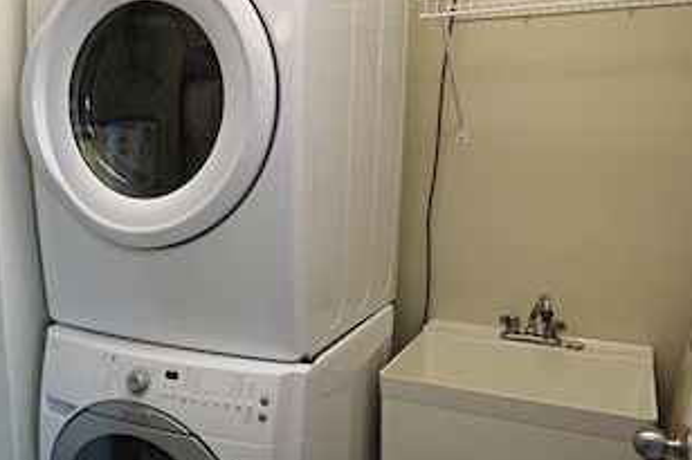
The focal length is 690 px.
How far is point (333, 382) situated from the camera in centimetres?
140

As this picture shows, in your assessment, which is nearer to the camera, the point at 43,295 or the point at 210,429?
the point at 210,429

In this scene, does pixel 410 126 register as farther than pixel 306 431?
Yes

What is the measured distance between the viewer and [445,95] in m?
1.92

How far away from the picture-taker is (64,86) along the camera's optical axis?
4.31ft

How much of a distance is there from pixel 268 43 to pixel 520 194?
0.94 metres

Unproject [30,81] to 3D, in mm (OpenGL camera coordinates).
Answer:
(-619, 294, -1293)

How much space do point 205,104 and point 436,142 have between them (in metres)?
0.82

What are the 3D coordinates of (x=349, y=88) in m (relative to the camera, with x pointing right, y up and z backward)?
(-0.01, 0.26, -1.38)

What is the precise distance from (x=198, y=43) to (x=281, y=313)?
0.52m

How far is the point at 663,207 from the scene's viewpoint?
1.80 m

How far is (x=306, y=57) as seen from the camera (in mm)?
1182

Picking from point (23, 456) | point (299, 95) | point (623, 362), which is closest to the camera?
point (299, 95)

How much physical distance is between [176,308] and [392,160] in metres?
0.66

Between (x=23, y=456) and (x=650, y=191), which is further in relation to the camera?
(x=650, y=191)

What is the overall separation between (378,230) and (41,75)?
81 cm

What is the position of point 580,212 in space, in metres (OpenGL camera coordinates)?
(0.55, 0.03, -1.86)

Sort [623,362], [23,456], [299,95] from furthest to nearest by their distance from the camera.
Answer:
[623,362] → [23,456] → [299,95]

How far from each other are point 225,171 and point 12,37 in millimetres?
609

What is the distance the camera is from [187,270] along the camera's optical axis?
1274 mm

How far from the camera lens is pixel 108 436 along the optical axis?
4.40 feet

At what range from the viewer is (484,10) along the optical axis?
1807 millimetres

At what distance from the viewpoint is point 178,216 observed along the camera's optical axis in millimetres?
1239
